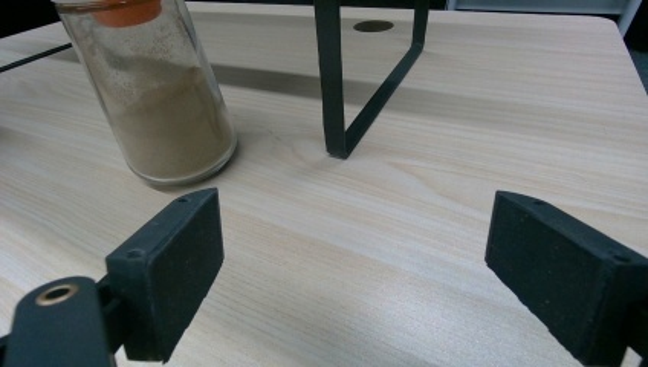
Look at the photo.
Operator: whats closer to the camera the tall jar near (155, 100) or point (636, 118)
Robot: the tall jar near (155, 100)
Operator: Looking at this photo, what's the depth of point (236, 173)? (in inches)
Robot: 6.4 inches
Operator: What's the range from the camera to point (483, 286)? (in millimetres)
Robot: 107 millimetres
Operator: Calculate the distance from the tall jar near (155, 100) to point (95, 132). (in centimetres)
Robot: 10.4 centimetres
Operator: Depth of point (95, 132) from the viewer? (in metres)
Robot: 0.204 metres
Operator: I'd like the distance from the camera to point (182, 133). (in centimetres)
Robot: 14.2 centimetres
